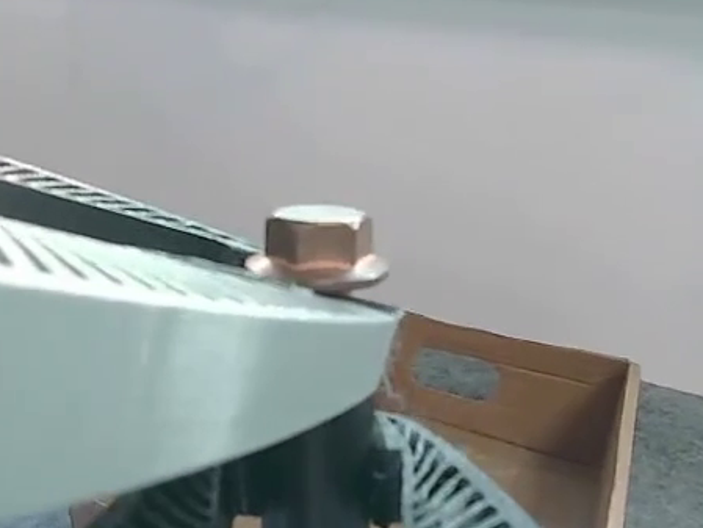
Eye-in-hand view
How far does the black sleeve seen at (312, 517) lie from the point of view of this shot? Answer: 4.2 inches
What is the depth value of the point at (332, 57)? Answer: 18.4 inches
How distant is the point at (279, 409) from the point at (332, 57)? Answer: 16.2 inches
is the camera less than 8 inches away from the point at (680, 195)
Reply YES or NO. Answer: NO
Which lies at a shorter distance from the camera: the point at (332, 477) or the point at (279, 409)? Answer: the point at (279, 409)
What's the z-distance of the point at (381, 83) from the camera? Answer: 18.0 inches
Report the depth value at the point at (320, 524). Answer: 4.3 inches
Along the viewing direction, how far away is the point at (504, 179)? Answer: 17.4 inches
